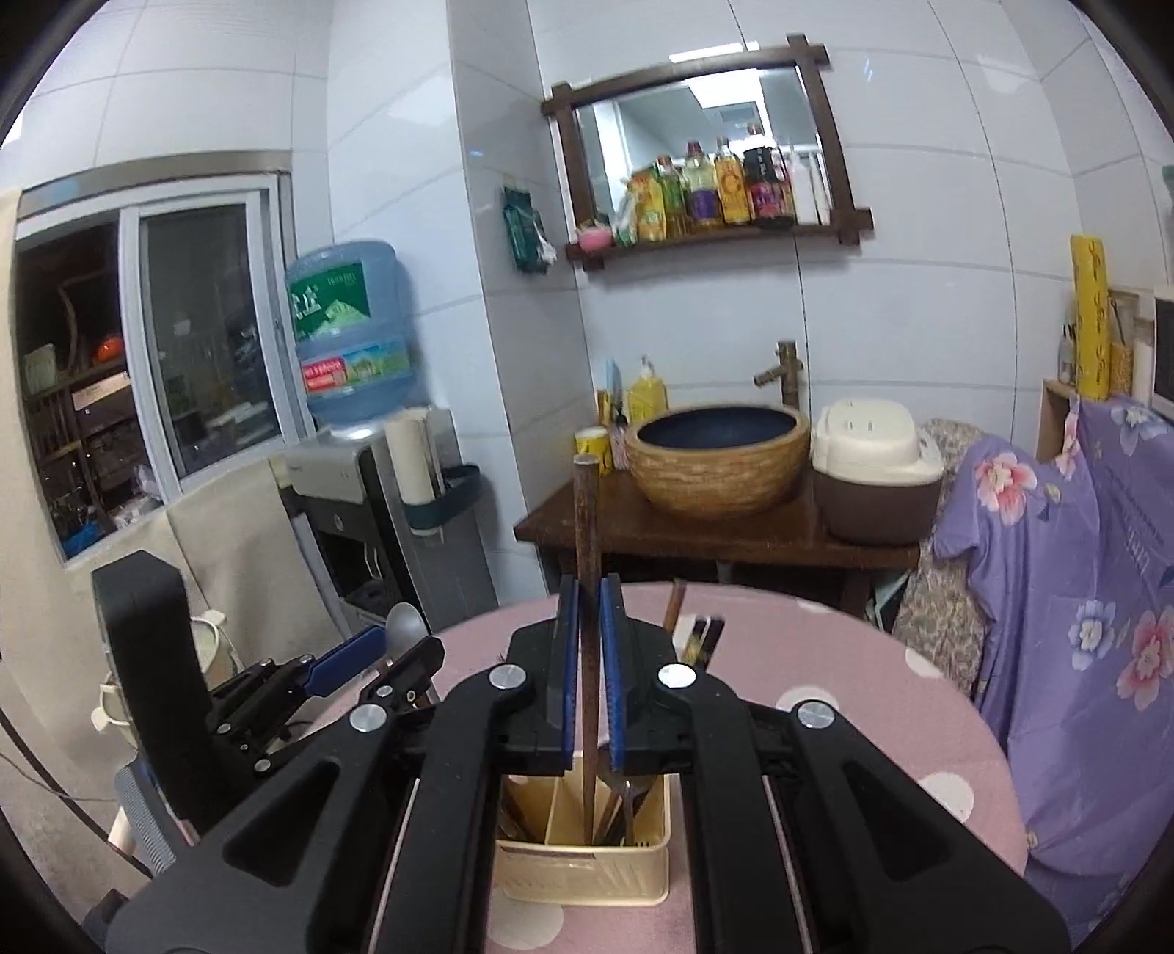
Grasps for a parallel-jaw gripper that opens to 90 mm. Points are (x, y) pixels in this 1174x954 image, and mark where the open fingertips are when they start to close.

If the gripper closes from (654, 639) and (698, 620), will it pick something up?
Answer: Yes

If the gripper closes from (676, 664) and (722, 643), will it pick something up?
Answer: No

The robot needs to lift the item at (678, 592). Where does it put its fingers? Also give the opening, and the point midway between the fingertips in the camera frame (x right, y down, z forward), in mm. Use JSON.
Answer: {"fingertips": [[656, 625], [700, 636]], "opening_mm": 29, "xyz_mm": [52, 91, 248]}

